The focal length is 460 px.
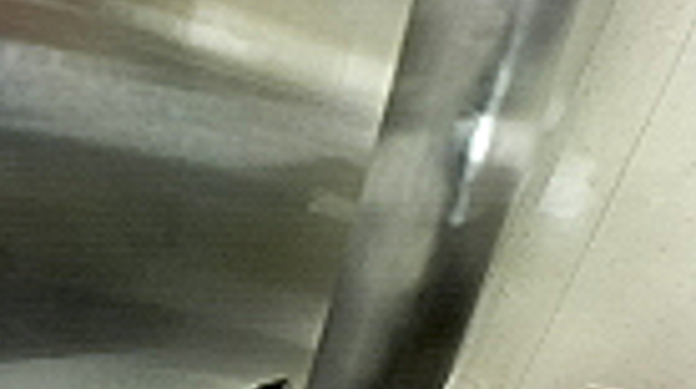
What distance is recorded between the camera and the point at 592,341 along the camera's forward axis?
0.75 metres

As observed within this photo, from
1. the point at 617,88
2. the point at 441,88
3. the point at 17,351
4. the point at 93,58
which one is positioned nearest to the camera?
the point at 441,88

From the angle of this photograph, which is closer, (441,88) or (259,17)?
(441,88)

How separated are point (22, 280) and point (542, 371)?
819mm

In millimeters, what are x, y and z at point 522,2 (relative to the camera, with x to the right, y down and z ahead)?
(42, -47, 110)

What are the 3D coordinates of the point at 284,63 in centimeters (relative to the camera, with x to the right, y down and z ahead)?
(-2.8, -6.0, 21.2)

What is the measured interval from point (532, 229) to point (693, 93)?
31.9cm

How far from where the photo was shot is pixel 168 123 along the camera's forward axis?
18.9 centimetres

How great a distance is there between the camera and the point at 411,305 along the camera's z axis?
5.03 inches

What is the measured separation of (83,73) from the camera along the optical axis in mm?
162

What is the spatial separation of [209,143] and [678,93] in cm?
76.6

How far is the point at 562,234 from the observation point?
2.512 ft

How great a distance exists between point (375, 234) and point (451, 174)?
0.03 metres

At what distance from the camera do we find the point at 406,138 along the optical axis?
122 mm

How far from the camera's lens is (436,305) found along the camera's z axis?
130 mm

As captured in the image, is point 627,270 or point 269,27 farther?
point 627,270

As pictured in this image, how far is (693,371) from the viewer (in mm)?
690

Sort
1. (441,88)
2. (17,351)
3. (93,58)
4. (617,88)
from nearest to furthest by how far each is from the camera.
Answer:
(441,88)
(93,58)
(17,351)
(617,88)

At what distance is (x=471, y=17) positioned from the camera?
114 millimetres

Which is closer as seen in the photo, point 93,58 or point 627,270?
point 93,58

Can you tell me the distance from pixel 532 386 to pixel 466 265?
0.80m

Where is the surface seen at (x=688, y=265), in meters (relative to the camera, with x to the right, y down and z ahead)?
(0.537, 0.112, 0.688)
